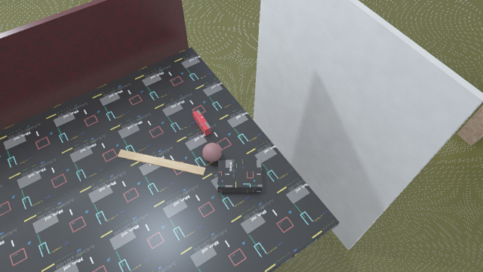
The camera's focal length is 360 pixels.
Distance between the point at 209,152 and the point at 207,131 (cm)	10.0
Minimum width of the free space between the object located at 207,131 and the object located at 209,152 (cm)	5.3
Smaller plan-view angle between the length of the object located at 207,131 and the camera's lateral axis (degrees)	58
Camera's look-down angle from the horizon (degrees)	56
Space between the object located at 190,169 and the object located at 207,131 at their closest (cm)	11.1
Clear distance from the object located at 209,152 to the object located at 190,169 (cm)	2.1
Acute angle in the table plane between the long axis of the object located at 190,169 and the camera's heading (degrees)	78
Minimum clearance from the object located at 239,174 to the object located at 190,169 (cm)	3.8
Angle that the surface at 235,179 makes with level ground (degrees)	0
